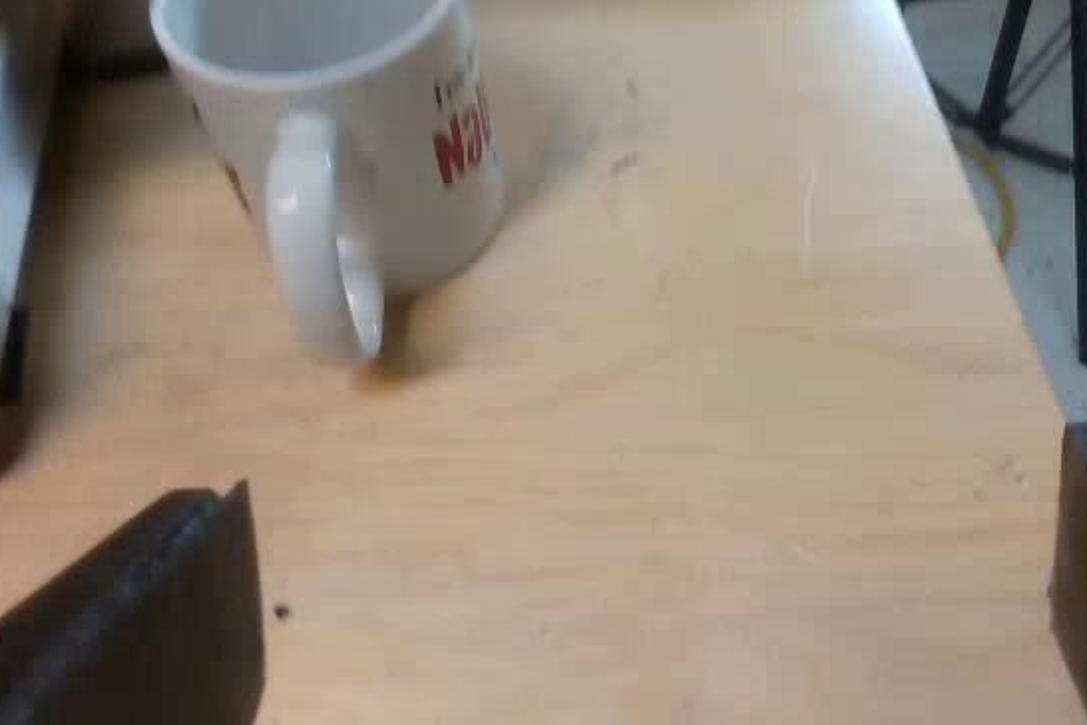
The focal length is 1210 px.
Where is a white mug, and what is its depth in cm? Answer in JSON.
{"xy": [339, 108], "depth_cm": 30.3}
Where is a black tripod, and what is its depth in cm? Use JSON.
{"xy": [1082, 28], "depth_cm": 110.4}
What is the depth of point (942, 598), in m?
0.302
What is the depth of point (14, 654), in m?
0.077
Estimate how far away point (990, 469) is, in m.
0.324
